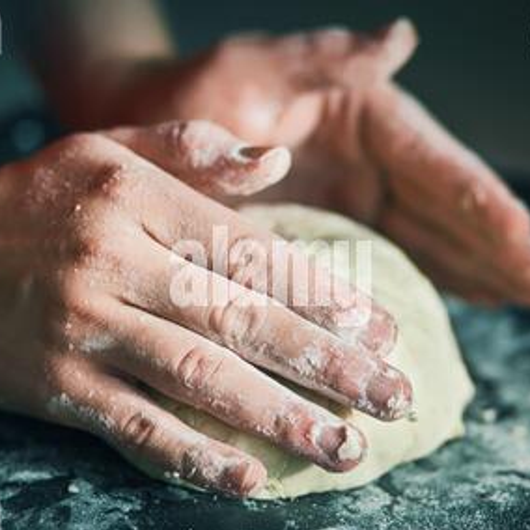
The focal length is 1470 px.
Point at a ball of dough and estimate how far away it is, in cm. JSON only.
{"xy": [409, 357], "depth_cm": 54.4}
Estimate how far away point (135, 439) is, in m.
0.50
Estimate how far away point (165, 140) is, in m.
0.53
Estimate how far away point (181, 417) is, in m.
0.52
